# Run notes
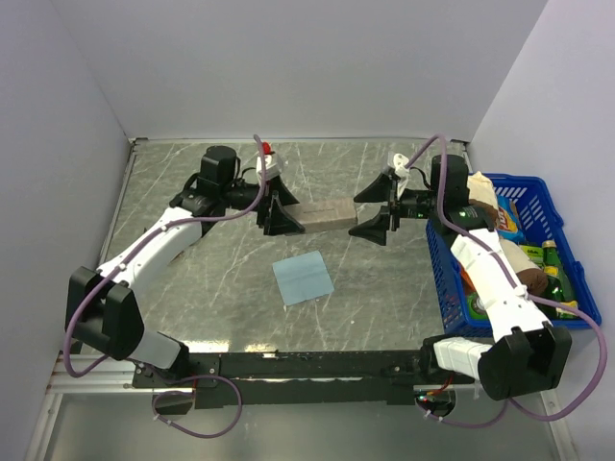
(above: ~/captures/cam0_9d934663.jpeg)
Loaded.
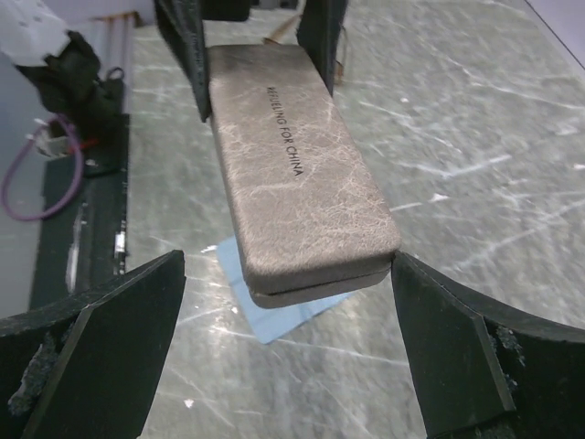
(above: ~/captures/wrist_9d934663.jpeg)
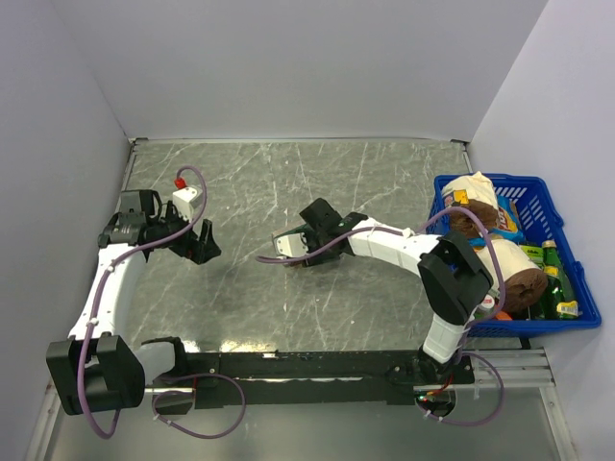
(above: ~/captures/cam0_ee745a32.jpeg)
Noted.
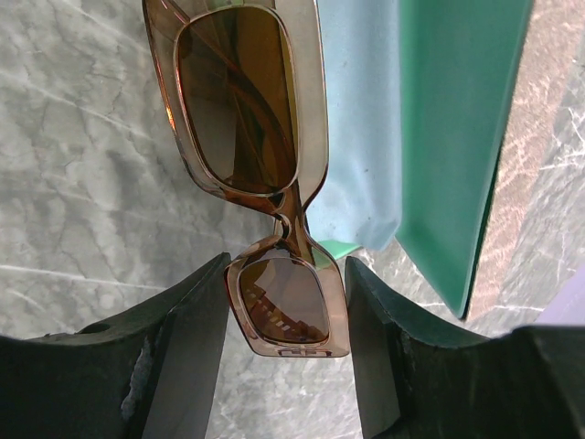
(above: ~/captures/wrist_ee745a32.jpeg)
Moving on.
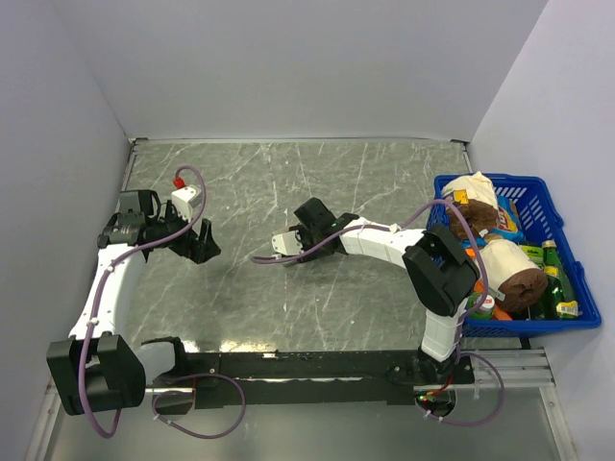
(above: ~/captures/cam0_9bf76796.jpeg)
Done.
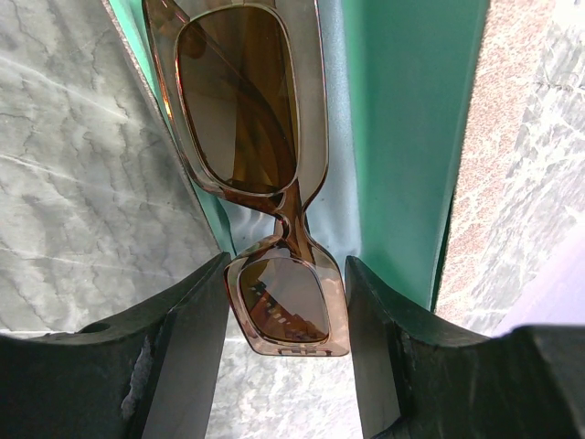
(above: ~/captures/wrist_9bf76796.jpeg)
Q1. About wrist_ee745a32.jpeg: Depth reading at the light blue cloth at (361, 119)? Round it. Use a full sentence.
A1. Measured from the camera, the light blue cloth at (361, 119) is 18 centimeters away.

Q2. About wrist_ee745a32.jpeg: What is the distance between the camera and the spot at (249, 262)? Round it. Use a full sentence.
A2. The depth of the spot at (249, 262) is 12 centimeters.

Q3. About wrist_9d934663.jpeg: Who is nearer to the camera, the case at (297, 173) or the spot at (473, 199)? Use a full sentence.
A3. Between the case at (297, 173) and the spot at (473, 199), the lens is nearest to the case at (297, 173).

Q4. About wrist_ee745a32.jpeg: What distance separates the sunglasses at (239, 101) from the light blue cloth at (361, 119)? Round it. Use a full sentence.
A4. A straight line from the sunglasses at (239, 101) to the light blue cloth at (361, 119) would be 9 centimeters long.

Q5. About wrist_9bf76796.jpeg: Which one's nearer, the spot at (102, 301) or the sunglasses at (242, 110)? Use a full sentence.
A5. From the camera's viewpoint, the closer of the spot at (102, 301) and the sunglasses at (242, 110) is the sunglasses at (242, 110).

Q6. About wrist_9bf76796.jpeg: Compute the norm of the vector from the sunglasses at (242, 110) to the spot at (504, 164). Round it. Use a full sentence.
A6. Measured point to point, the sunglasses at (242, 110) and the spot at (504, 164) are 7 centimeters apart.

